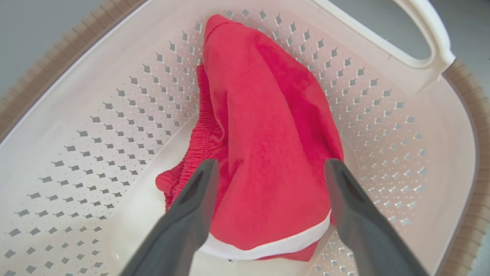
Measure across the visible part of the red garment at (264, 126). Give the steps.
Actual span ≈ 14.9 cm
Edges: (227, 243), (288, 54)
Span in the image = √((288 − 227)² + (243 − 54)²) = 199 px
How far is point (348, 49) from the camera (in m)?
0.195
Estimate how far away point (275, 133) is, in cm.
18.5
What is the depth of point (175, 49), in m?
0.227
